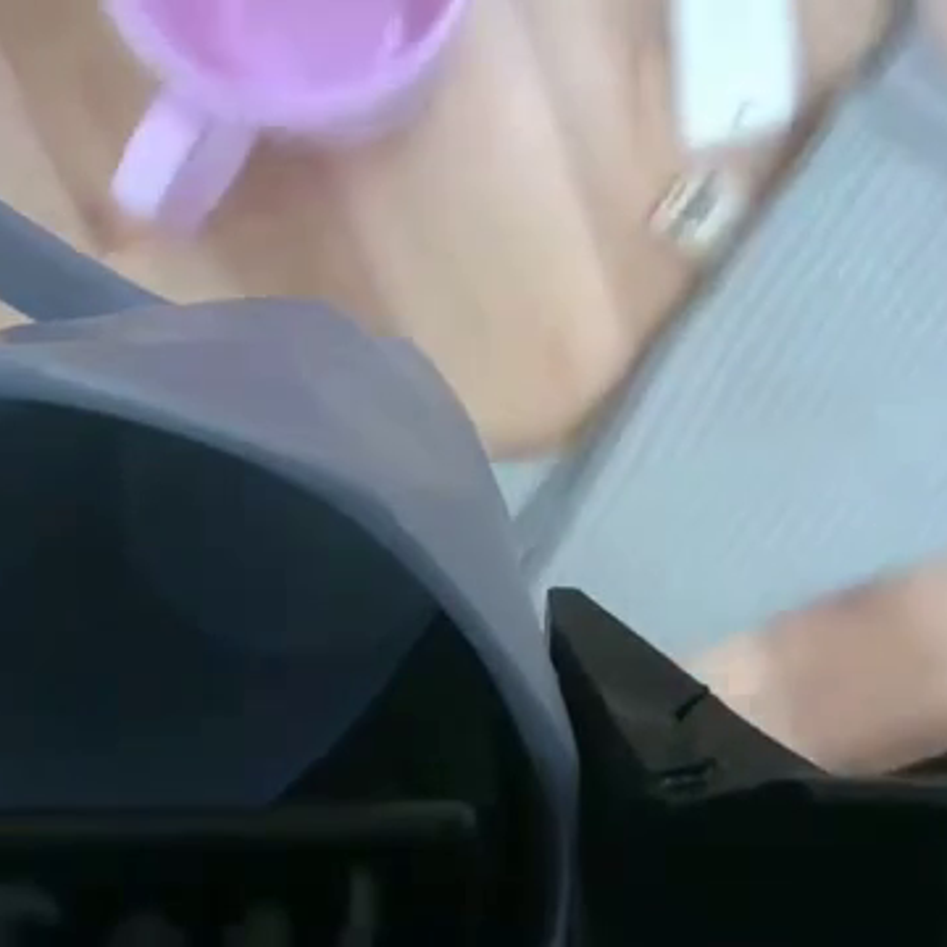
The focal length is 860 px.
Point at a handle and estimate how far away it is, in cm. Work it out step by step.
Position in the image: (188, 148)
Endpoints: (158, 222), (202, 117)
Size in pixels = √((202 − 158)² + (222 − 117)²) = 114 px
Physical size ≈ 2.8 cm
Distance = focal length × physical size / size in pixels = 860 × 2.8 / 114 = 21.1 cm
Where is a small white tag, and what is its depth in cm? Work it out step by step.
Position in the image: (732, 101)
Endpoints: (674, 74), (798, 74)
Size in pixels = 798 − 674 = 124 px
Physical size ≈ 3.9 cm
Distance = focal length × physical size / size in pixels = 860 × 3.9 / 124 = 27.0 cm
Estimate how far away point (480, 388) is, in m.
0.295
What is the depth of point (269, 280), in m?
0.285
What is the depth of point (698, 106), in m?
0.272
